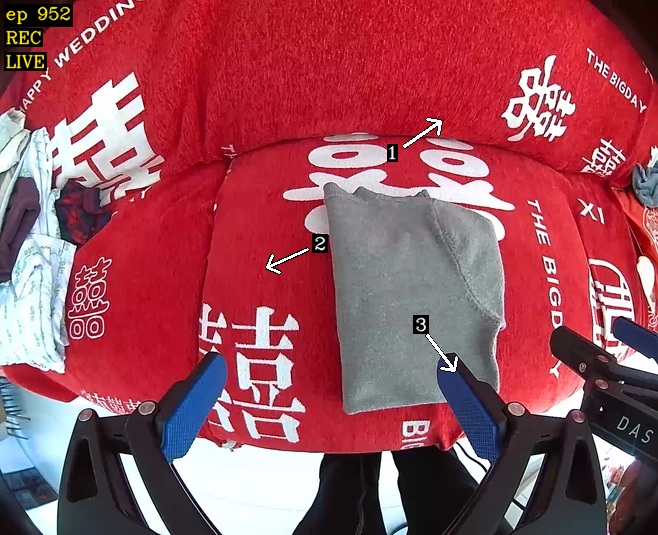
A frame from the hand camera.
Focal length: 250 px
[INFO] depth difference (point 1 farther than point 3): 0.253m
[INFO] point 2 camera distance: 0.369m
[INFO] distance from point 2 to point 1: 0.385m
